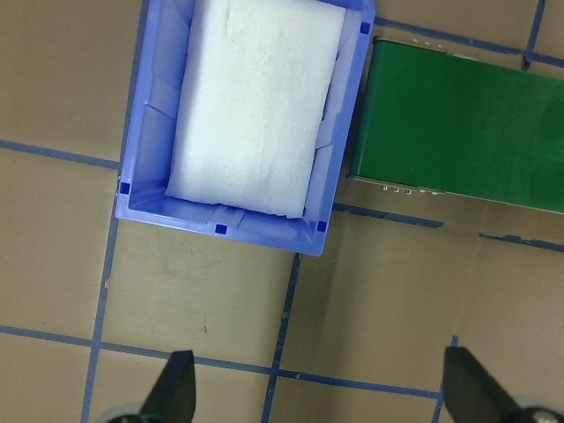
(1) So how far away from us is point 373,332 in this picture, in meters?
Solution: The depth is 0.560 m.
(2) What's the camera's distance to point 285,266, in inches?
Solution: Maybe 21.3 in.
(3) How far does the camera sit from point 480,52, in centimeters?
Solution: Approximately 52.2 cm.
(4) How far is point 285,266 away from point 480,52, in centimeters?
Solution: Estimated: 37.4 cm.
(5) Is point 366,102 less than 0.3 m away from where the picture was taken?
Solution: No
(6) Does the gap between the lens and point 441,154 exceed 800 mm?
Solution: No
